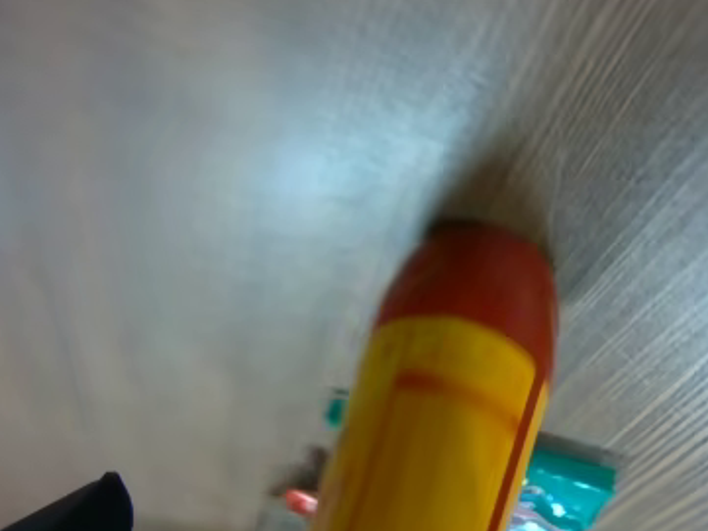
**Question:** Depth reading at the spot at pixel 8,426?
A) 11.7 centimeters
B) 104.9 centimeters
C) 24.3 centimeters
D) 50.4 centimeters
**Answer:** D)

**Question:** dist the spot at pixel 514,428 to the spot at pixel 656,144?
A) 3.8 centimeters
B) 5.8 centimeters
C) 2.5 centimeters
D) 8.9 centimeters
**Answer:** D)

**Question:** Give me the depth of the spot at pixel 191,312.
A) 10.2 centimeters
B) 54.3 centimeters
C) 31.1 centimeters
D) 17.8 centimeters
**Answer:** C)

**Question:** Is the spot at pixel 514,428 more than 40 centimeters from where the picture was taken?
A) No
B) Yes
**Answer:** A)

